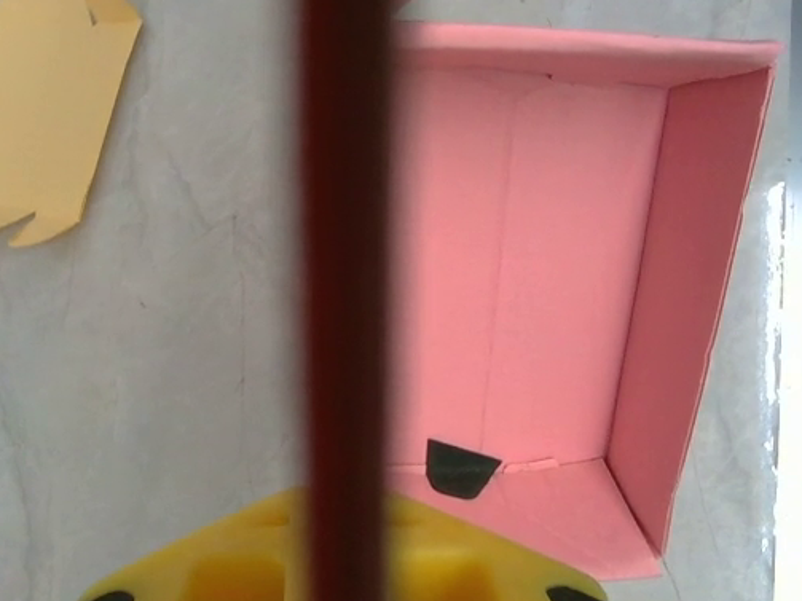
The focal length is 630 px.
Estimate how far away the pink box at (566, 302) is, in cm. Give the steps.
Physical size: about 8.8 cm
Opposite edges: (396, 292), (718, 312)
Apparent size = sqrt((718 - 396)^2 + (312 - 292)^2) = 323 px
Distance from the camera = focal length * physical size / apparent size = 630 * 8.8 / 323 = 17.2 cm
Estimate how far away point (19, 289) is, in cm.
40.3
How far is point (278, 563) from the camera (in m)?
0.07
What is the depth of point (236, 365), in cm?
34.7
